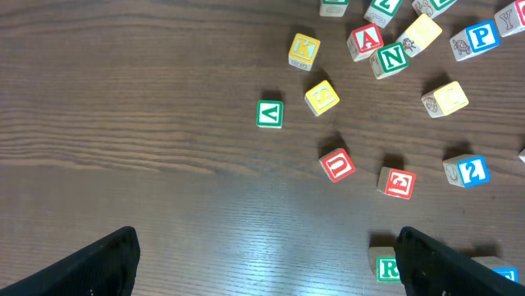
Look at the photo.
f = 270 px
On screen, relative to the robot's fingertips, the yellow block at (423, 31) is higher.
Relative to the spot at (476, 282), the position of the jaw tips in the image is higher.
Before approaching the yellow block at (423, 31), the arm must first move 181 mm to the right and 59 mm up.
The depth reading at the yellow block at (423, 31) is 300 mm.
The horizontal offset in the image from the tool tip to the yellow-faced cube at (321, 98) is 67 mm to the right.
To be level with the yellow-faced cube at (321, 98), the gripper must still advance 235 mm.
